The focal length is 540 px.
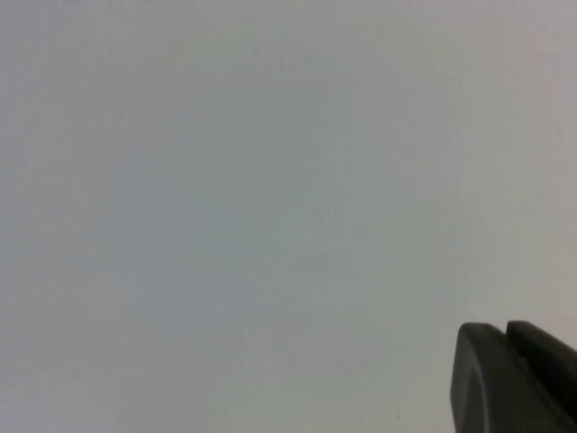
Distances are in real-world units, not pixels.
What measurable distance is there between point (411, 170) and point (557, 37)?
0.19 metres

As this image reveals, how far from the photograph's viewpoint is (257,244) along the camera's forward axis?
0.59 metres

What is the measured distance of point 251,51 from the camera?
536 mm

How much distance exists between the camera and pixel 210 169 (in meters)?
0.56

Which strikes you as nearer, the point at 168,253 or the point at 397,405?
the point at 168,253

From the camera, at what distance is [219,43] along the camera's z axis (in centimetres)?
53.3

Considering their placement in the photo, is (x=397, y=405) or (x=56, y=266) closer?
(x=56, y=266)

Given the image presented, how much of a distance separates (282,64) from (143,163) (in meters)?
0.17

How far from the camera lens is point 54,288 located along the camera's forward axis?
588mm

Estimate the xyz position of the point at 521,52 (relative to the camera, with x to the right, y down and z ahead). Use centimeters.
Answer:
(23.7, -17.1, 55.0)

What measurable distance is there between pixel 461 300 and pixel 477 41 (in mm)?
279

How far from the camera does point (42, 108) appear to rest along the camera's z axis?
543 millimetres

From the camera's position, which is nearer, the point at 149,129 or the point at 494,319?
the point at 149,129

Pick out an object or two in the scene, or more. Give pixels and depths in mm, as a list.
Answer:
- wall (225,180): 567 mm

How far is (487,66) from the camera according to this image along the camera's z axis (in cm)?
55.3

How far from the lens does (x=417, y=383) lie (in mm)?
653

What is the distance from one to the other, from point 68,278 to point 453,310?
42.8 cm

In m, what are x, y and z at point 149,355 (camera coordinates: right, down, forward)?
(-0.152, 0.148, 0.612)
